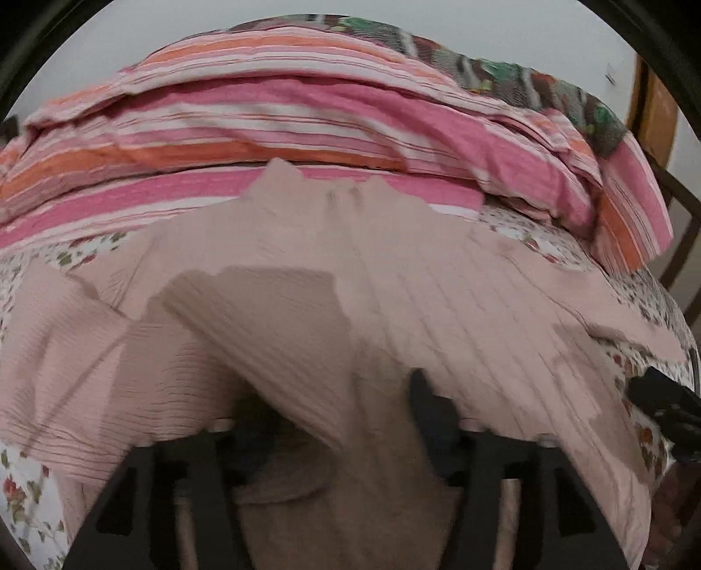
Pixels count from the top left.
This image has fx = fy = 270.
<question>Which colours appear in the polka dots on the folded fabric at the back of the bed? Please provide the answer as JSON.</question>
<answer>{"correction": "The folded fabric has stripes, not polka dots.", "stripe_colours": ["pink", "orange", "white"]}</answer>
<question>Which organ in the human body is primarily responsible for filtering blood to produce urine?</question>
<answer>The kidney</answer>
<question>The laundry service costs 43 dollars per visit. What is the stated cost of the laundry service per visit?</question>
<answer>The laundry service costs 43 dollars per visit.</answer>
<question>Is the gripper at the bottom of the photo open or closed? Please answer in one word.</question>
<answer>Open</answer>
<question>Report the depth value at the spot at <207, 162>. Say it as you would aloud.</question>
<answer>twenty-six centimetres</answer>
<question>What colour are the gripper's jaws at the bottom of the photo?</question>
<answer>The gripper's jaws are black.</answer>
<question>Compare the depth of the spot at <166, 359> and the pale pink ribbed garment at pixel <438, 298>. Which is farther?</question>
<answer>the pale pink ribbed garment at pixel <438, 298></answer>
